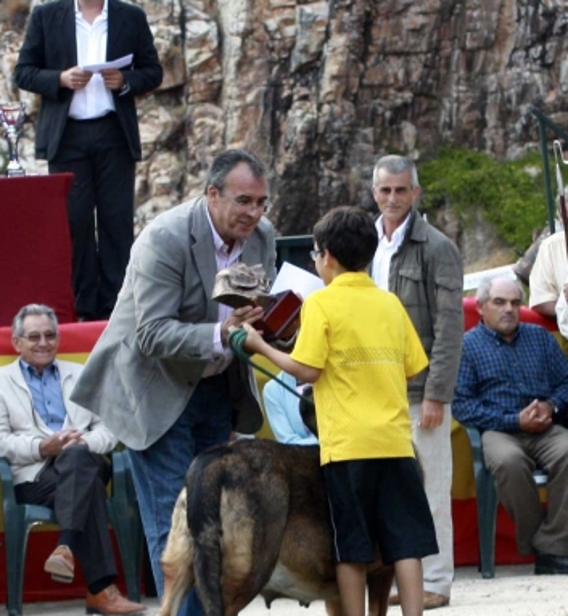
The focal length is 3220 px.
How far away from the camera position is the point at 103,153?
2097 centimetres

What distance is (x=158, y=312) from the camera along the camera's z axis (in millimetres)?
12556

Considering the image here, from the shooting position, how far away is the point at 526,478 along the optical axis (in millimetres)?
18997

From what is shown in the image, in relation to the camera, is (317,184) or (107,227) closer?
(107,227)

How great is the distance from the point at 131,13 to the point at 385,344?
30.1ft

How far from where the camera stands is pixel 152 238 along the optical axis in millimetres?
12735

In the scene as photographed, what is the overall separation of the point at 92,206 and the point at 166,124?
3759 centimetres

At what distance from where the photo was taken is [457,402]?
19631 mm

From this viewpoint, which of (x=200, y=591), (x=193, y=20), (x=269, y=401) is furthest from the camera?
(x=193, y=20)

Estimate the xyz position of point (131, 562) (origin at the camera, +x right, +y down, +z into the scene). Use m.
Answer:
(-0.86, 1.43, 18.13)

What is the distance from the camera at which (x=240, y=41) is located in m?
58.3

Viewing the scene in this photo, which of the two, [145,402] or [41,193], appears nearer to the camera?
[145,402]

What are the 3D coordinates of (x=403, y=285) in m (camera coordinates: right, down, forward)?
(0.63, -0.12, 17.00)

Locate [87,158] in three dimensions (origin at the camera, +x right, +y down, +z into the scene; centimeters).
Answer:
(-128, -98, 2100)

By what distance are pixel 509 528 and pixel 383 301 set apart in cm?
771

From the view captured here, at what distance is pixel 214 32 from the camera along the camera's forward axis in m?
58.6

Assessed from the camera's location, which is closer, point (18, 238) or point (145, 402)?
point (145, 402)

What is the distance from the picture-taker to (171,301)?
497 inches

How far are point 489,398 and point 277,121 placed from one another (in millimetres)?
39577

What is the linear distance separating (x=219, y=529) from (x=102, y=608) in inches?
226

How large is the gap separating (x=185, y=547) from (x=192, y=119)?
154 feet

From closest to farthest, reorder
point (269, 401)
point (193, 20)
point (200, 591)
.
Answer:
point (200, 591), point (269, 401), point (193, 20)

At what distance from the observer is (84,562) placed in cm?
1758
